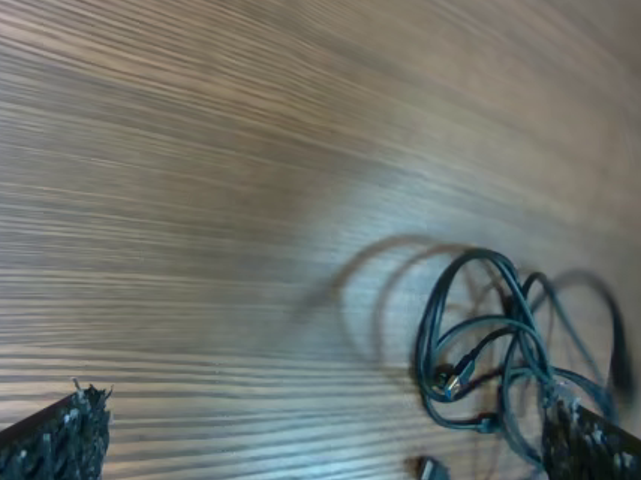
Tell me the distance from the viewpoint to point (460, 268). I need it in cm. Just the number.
34.6
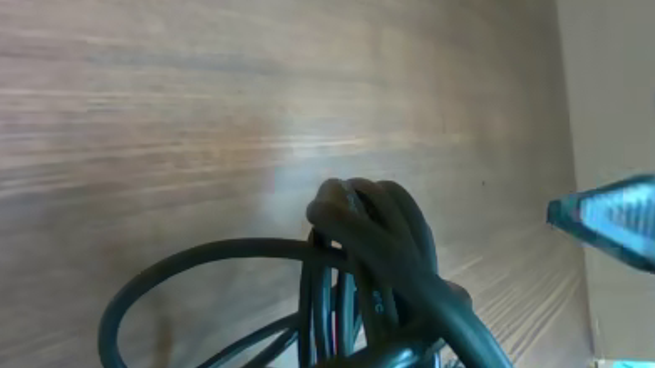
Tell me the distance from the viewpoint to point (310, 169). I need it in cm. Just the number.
35.1
